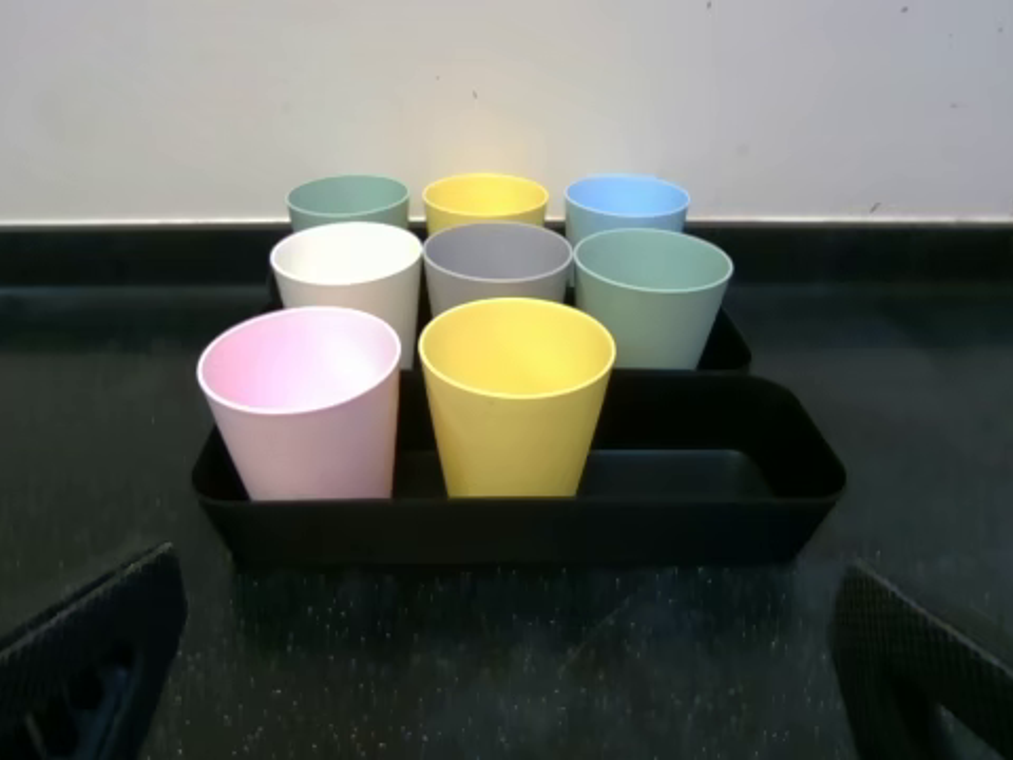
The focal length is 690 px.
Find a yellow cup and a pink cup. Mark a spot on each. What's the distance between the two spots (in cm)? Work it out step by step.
Yellow cup: at (515, 351), depth ≈ 29.8 cm
Pink cup: at (300, 378), depth ≈ 29.4 cm
Offset in the image plane ≈ 9.3 cm
Depth offset = 29.8 − 29.4 = 0.4 cm
Straight-line distance = √(offset in the image plane² + depth offset²) = √(9.3² + 0.4²) = 9.3 cm
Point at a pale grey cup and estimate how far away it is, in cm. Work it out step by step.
Location: (492, 260)
Edge pixels: (427, 273), (572, 256)
Size in pixels = √((572 − 427)² + (273 − 256)²) = 146 px
Real size ≈ 7.5 cm
Distance = focal length × real size ÷ size in pixels = 690 × 7.5 ÷ 146 = 35.4 cm
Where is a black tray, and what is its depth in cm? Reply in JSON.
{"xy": [708, 421], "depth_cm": 33.1}
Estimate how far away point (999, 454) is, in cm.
34.4
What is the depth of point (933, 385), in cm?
39.6
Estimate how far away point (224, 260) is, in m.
0.481
